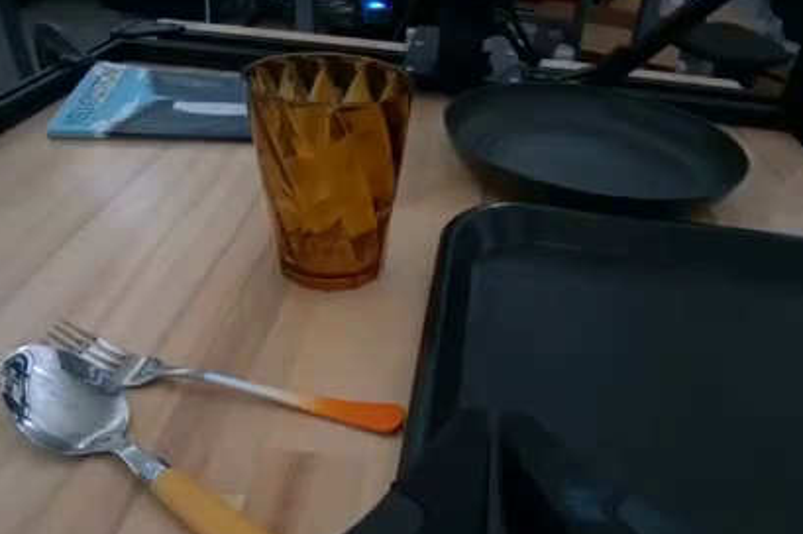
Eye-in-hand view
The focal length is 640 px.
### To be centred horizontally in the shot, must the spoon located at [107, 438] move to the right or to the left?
Right

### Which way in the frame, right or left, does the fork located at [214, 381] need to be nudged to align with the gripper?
Right

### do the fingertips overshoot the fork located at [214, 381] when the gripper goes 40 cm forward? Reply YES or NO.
YES

